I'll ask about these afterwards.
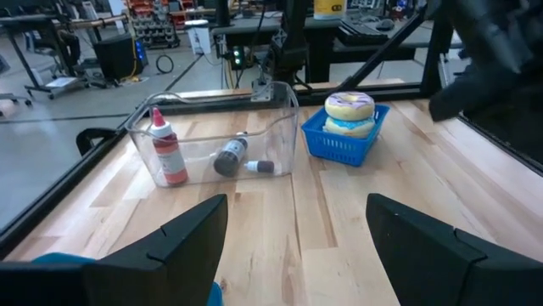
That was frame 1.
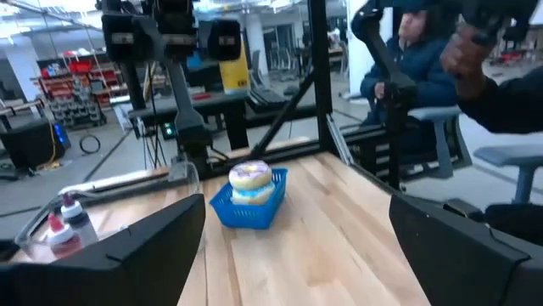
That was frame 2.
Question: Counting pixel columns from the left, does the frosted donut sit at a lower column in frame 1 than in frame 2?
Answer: no

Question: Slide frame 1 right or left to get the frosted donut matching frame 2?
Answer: left

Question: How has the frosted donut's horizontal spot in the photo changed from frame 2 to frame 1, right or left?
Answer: right

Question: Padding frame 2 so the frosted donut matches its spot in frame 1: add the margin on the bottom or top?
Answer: bottom

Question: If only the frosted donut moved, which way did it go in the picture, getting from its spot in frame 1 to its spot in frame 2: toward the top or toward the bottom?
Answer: toward the bottom

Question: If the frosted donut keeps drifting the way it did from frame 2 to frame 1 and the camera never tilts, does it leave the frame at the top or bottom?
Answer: top

